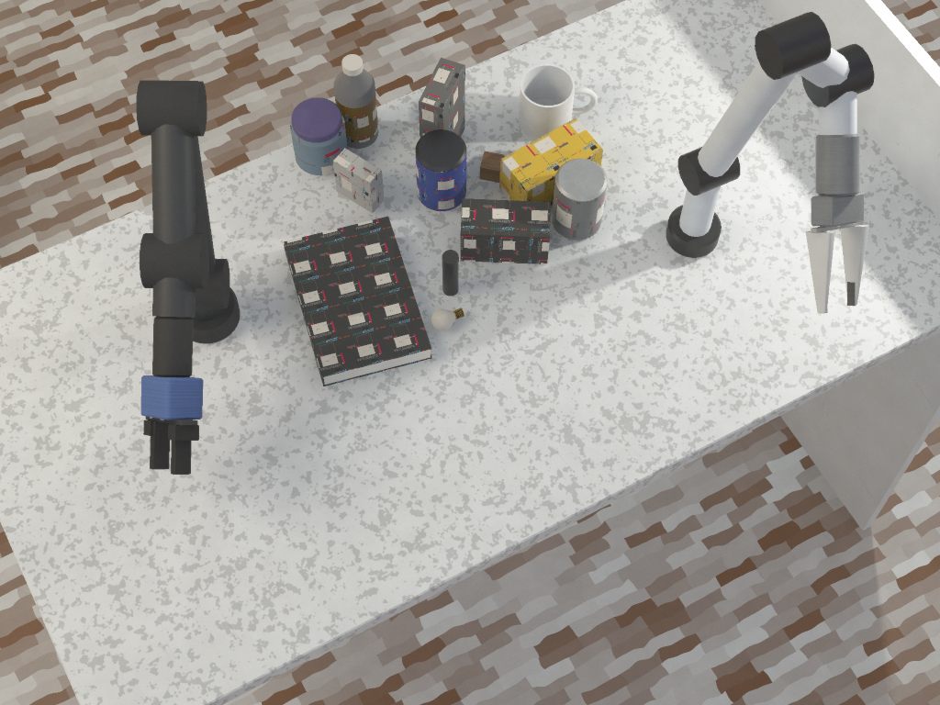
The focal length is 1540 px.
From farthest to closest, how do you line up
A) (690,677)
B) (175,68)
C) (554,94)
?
(175,68), (690,677), (554,94)

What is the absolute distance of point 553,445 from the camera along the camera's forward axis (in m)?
2.107

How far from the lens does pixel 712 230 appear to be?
7.330 feet

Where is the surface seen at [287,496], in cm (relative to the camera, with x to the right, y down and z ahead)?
(-24.5, 19.3, 206.8)

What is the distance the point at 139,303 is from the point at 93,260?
0.341 feet

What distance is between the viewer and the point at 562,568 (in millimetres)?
2964

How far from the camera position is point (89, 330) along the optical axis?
2187 millimetres

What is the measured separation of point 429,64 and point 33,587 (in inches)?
74.13

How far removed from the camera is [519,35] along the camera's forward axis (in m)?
3.591

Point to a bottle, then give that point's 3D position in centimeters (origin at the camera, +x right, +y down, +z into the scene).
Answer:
[357, 102], at (-16.4, -36.5, 224.3)

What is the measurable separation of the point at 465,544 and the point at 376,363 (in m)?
0.288

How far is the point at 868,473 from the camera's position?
2871 millimetres

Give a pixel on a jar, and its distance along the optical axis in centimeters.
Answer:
(318,135), 223.4 centimeters

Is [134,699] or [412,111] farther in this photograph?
[412,111]

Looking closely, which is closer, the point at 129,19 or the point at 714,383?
the point at 714,383

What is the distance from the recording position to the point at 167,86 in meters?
1.883

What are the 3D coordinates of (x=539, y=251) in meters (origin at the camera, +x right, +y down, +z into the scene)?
(0.100, -0.146, 2.214)

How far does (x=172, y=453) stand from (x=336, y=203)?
0.554 metres

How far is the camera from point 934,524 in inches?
118.62
